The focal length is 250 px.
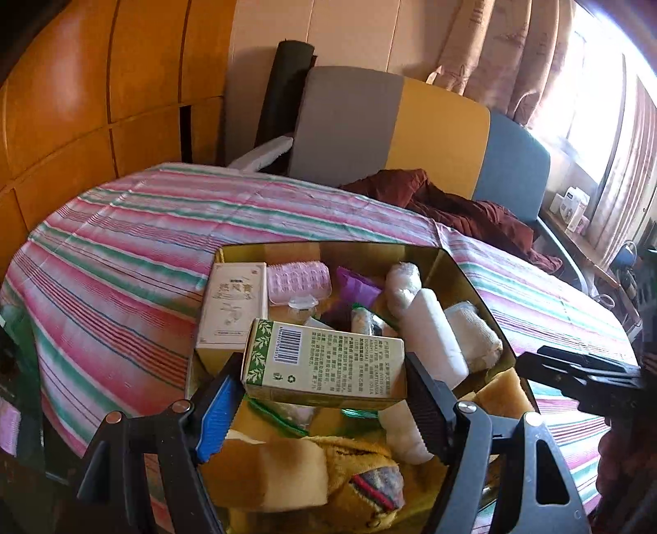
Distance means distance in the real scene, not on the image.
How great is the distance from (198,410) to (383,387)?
0.233 ft

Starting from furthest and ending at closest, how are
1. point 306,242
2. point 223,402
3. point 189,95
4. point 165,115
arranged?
point 189,95
point 165,115
point 306,242
point 223,402

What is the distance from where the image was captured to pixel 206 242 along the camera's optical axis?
32.9 cm

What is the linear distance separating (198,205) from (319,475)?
44.6 centimetres

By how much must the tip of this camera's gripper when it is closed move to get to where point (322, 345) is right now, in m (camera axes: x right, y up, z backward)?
(0.000, 0.010, 0.025)

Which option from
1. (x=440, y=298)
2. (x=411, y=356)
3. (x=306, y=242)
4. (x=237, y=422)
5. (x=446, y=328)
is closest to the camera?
(x=411, y=356)

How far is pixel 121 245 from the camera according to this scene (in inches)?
11.95

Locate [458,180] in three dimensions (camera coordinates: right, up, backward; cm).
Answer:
(53.1, 41.7, -82.4)

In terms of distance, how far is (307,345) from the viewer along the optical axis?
0.342ft

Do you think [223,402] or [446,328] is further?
[446,328]

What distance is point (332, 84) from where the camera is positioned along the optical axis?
29.47 inches

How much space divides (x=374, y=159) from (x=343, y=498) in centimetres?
98.9

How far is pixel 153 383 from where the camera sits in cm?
18.0

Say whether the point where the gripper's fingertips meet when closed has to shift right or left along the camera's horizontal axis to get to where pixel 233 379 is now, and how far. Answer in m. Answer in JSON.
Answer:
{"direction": "left", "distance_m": 0.035}

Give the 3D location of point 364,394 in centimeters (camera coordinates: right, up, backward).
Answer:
(1.6, -4.3, -9.4)

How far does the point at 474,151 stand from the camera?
75.0 centimetres

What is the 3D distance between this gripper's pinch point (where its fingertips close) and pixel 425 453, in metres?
0.102

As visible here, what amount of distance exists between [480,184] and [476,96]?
1.500ft

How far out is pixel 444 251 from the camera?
0.290 metres

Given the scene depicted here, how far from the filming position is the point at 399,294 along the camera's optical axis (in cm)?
25.6

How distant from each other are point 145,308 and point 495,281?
0.515 m

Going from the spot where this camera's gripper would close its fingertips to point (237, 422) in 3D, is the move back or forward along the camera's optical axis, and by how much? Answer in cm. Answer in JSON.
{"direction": "forward", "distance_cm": 4.3}

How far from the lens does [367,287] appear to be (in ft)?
0.836

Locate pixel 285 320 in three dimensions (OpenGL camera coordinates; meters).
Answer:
(-0.037, -0.033, -0.246)

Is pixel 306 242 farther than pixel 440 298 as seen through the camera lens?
No

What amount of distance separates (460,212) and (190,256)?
60.0 cm

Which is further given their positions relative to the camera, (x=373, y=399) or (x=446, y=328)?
(x=446, y=328)
